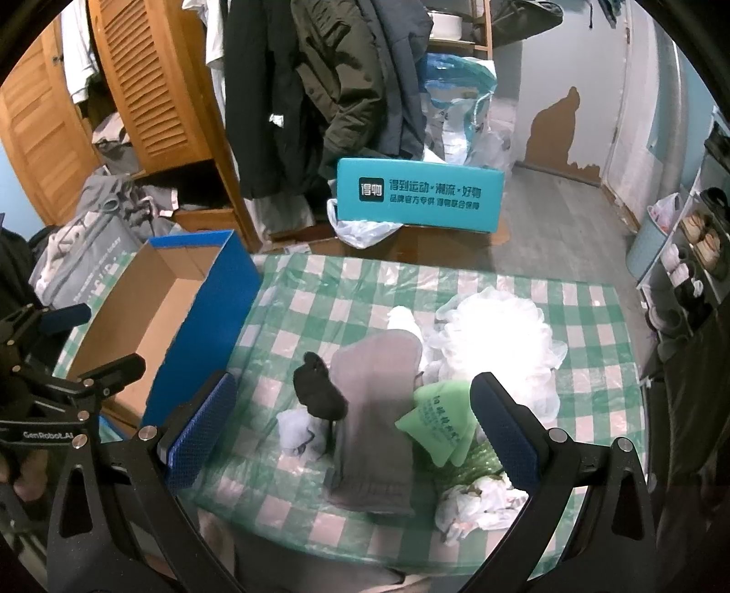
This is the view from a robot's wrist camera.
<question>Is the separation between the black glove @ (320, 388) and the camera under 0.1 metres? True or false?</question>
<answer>False.</answer>
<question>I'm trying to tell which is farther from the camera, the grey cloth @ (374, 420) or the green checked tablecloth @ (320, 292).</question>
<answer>green checked tablecloth</answer>
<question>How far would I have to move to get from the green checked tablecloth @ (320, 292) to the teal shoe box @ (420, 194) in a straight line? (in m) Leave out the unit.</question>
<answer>0.291</answer>
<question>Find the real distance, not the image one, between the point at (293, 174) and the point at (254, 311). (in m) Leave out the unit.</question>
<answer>0.382</answer>
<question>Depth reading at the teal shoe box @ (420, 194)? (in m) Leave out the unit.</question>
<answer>0.524</answer>
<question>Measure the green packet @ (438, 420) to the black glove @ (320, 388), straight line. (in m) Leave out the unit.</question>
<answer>0.130</answer>
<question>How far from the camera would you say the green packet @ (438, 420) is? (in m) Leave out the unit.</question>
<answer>0.210</answer>
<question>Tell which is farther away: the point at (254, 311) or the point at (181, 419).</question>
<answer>point at (254, 311)</answer>
